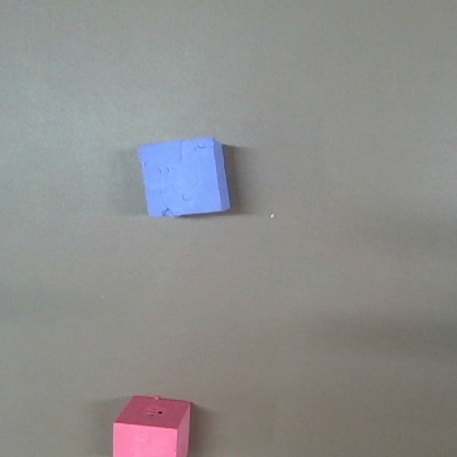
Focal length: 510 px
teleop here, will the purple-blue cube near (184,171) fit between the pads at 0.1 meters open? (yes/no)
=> yes
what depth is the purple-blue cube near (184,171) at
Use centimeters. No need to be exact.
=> About 41 centimeters.
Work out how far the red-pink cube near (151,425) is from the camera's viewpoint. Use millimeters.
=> 467 millimeters or so.
